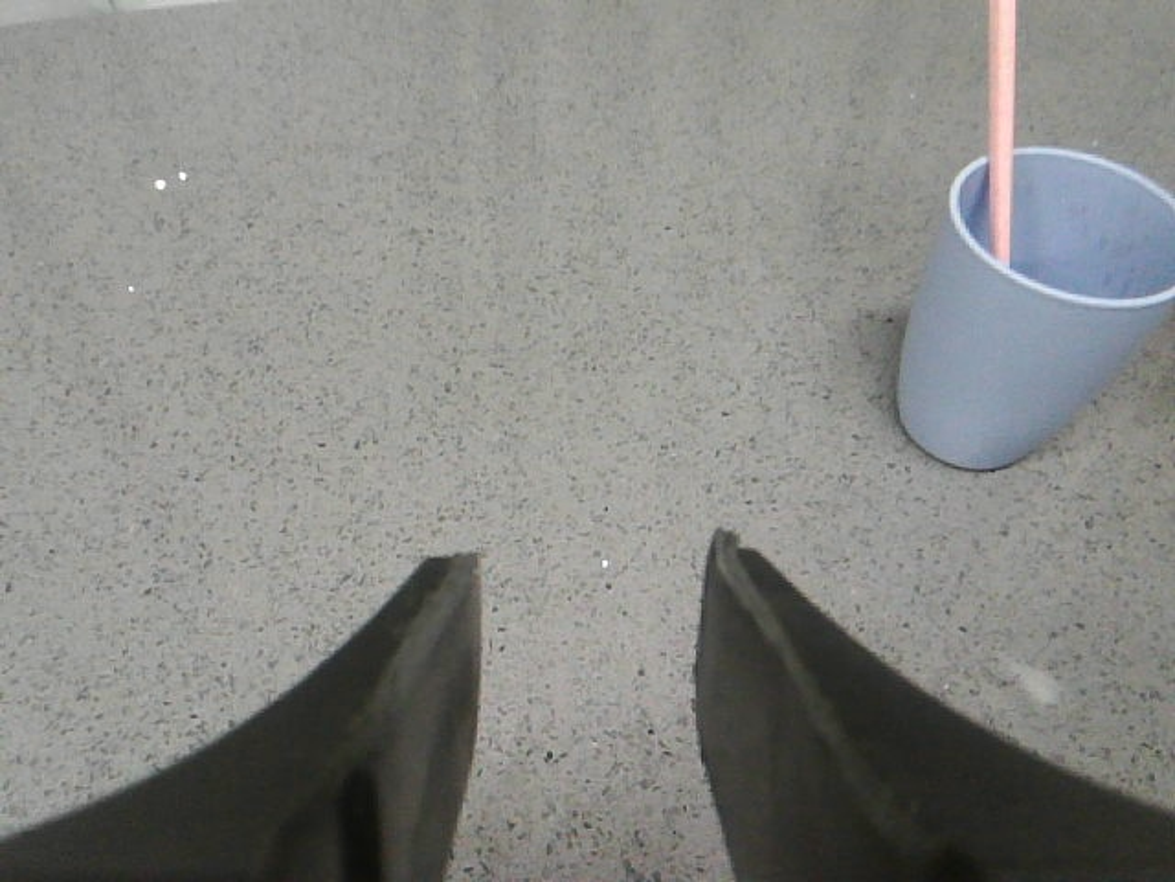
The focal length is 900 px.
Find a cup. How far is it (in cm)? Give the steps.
Location: (1010, 348)
Edge pixels: (990, 467), (1092, 156)
Apparent size = √((1092 − 990)² + (467 − 156)²) = 327 px
True size ≈ 11.5 cm
Depth = focal length × true size ÷ apparent size = 900 × 11.5 ÷ 327 = 31.7 cm
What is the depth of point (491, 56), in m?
0.539
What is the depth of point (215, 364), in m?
0.380
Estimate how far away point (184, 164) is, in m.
0.465
